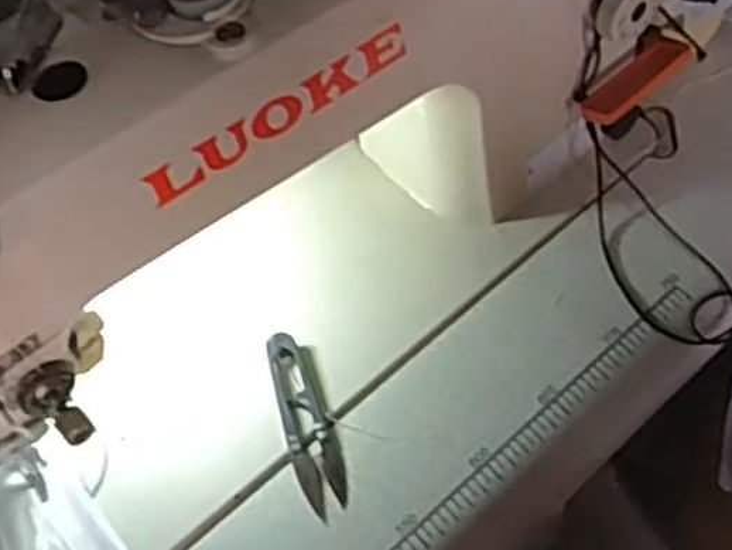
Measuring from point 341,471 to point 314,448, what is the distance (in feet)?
0.06

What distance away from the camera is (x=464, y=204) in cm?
57.9

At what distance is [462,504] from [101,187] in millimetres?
246

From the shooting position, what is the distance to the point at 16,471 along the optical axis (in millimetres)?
538

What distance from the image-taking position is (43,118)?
373 millimetres

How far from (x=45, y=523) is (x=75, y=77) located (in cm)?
25.0

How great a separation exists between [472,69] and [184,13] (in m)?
0.15

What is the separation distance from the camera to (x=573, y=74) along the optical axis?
0.54m

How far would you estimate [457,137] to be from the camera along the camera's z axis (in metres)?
0.52

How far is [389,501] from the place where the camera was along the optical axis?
506 mm

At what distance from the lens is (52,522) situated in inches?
20.44

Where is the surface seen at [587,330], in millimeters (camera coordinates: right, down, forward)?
(127, 31, 546)

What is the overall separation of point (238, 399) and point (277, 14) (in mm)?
236

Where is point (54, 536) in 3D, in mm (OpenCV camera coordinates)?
(-155, 131, 508)

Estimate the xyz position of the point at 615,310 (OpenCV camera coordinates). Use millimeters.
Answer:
(144, 20, 551)

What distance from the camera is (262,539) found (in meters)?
0.51

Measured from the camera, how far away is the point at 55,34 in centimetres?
39.1

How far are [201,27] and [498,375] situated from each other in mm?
252
